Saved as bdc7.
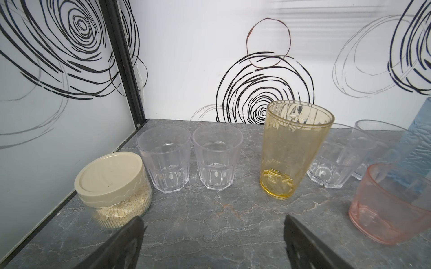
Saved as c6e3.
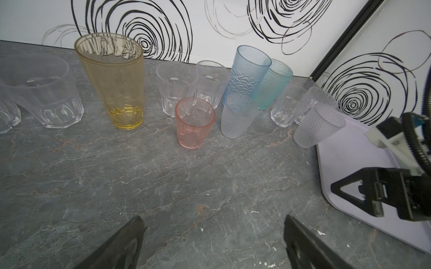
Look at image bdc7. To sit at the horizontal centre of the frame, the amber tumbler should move left.
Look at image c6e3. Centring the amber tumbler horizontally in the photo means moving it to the right.
